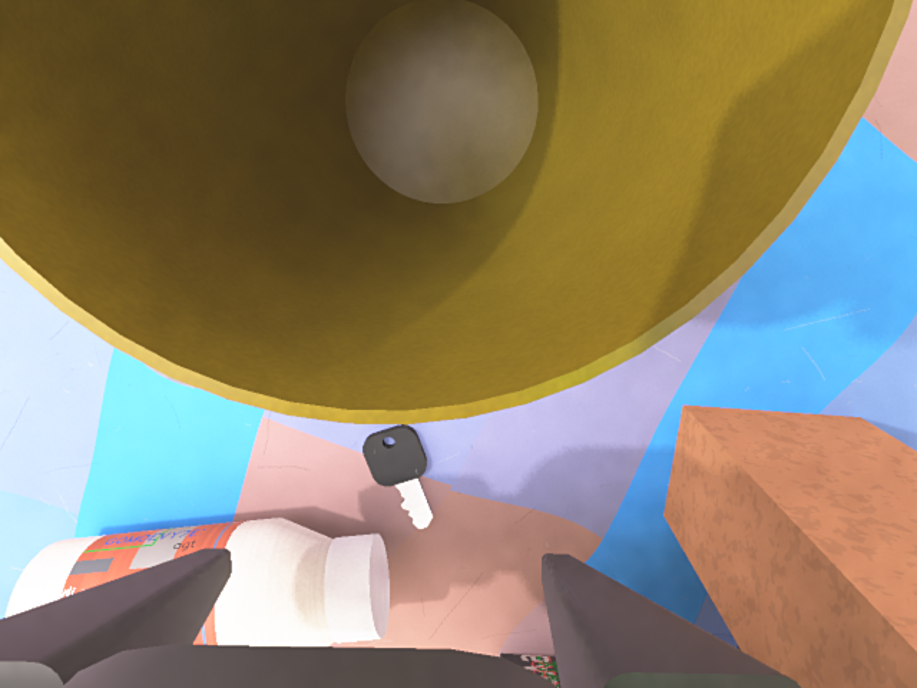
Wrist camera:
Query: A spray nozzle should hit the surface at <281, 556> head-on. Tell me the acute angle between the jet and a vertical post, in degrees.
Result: 69°
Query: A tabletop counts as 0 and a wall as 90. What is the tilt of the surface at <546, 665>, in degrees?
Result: 71°
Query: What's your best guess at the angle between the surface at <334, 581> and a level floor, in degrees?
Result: 44°
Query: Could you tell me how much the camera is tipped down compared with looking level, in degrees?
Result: 75°
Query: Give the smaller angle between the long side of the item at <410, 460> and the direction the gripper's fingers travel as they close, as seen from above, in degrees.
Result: 71°
